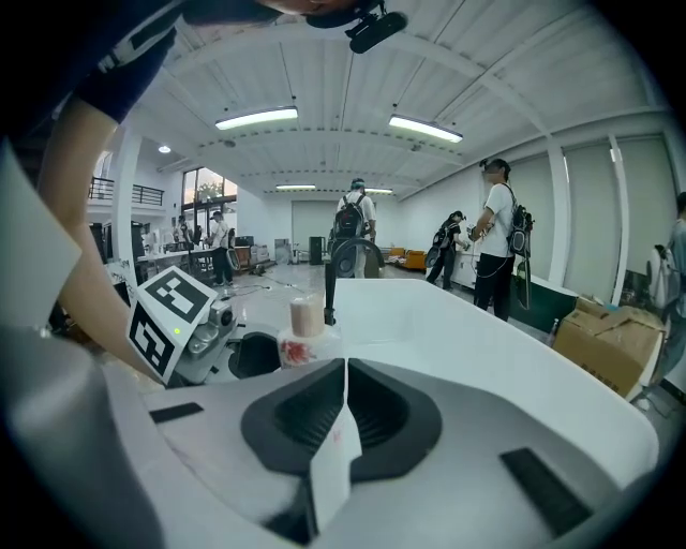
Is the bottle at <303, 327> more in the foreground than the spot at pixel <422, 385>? no
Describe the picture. A fisheye view from a gripper shows a white bin and a bottle up close, with several people standing in a large white room behind.
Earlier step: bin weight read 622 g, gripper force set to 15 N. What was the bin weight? 622 g
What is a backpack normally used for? Carrying things on your back
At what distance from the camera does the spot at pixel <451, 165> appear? 3.27 m
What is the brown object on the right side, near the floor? It is a cardboard box.
